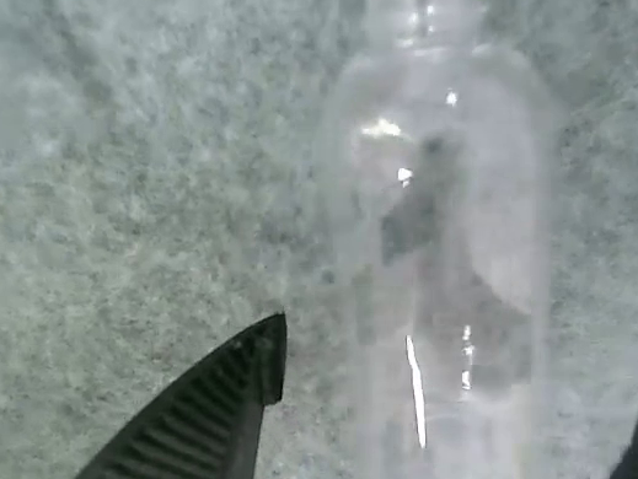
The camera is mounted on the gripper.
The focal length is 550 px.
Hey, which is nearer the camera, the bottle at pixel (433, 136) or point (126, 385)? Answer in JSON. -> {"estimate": "bottle at pixel (433, 136)"}
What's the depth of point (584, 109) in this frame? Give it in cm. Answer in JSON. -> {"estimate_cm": 11.4}
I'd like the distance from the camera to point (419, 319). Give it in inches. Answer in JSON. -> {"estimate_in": 5.1}
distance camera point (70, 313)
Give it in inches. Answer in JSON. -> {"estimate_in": 5.4}
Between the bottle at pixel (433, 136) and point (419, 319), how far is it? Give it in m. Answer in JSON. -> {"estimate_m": 0.043}
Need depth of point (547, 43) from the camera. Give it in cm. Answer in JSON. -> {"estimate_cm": 10.9}
